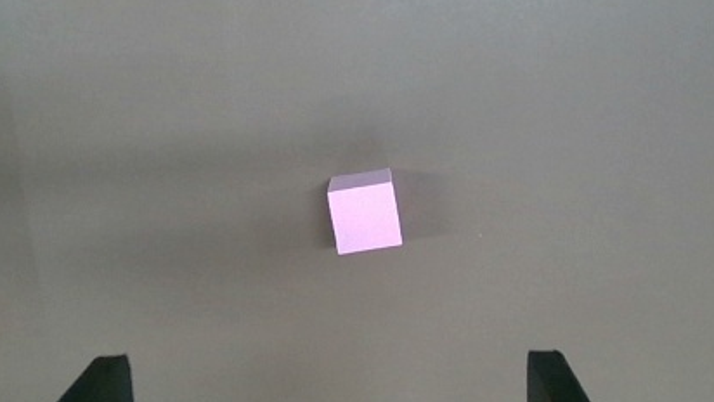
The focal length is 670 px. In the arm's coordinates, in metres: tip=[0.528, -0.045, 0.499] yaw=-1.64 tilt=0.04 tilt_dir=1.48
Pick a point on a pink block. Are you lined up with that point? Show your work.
Pink block: pixel (364, 213)
Where the gripper would land: (377, 122)
Error right in the image ≈ -0.011 m
Error up in the image ≈ -0.077 m
Image right, in the arm's axes = (cos(yaw), sin(yaw)) = (cos(-1.64), sin(-1.64)) = (-0.069, -0.998)
Image up, in the arm's axes = (-sin(yaw), cos(yaw)) = (0.998, -0.069)
Move = error right * image right + error up * image up = -0.011 * (-0.069, -0.998) + (-0.077) * (0.998, -0.069) = (-0.076, 0.016) m
New position = tip + move = (0.528, -0.045) + (-0.076, 0.016) = (0.452, -0.029) m
Length of the move = sqrt((-0.076)^2 + 0.016^2) = 0.078 m
Lined up (within 0.02 m)? 0.078 >= 0.02, so no
